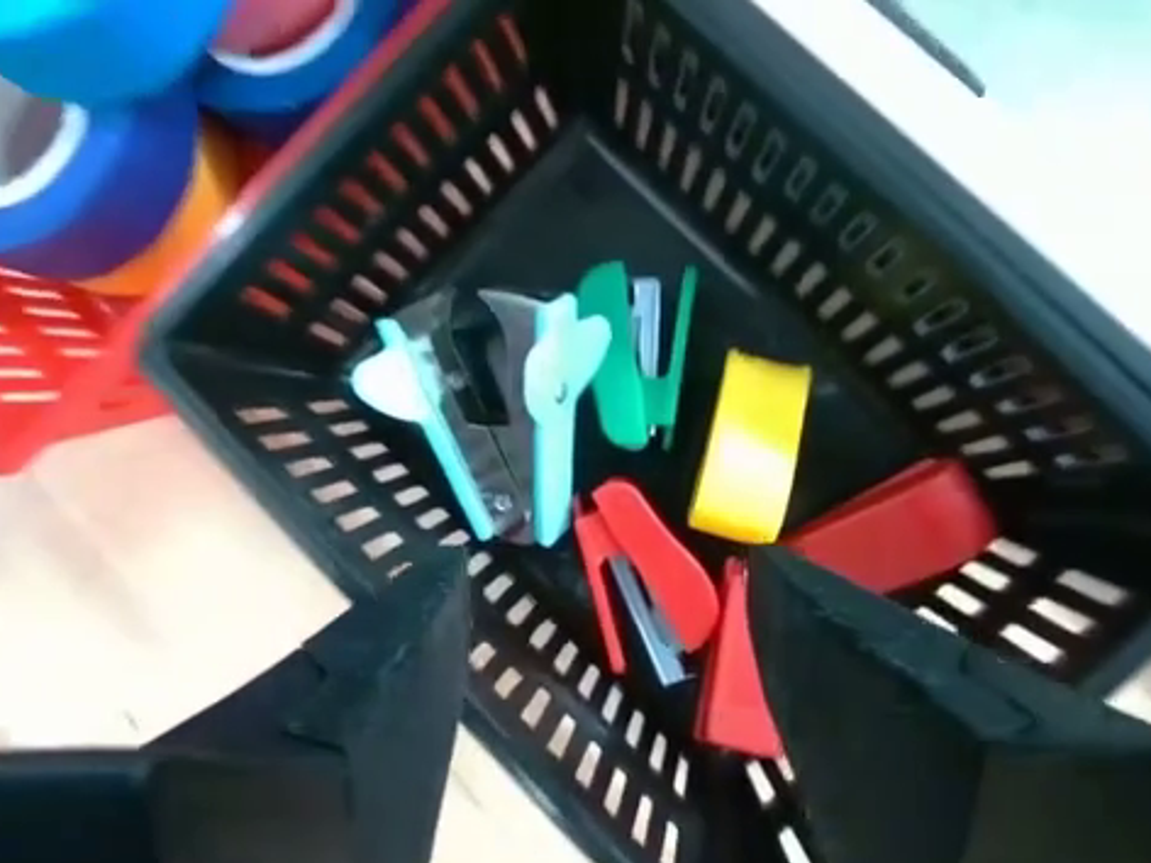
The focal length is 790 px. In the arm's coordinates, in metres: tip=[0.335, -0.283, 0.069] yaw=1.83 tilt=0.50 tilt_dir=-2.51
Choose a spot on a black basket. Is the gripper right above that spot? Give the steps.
Black basket: at (1018, 464)
Going straight down, the gripper lands at: (647, 554)
Gap right in the image ≈ 0.071 m
Gap up in the image ≈ 0.017 m
Image right, in the arm's axes = (cos(yaw), sin(yaw)) = (cos(1.83), sin(1.83)) = (-0.256, 0.967)
Image up, in the arm's axes = (-sin(yaw), cos(yaw)) = (-0.967, -0.256)
Move = gap right × image right + gap up × image up = 0.071 × (-0.256, 0.967) + 0.017 × (-0.967, -0.256) = (-0.035, 0.064) m
Goal = tip + move = (0.335, -0.283) + (-0.035, 0.064) = (0.300, -0.219) m
Length of the move = √((-0.035)² + 0.064²) = 0.073 m
Lined up (within 0.02 m)? 0.073 ≥ 0.02, so no
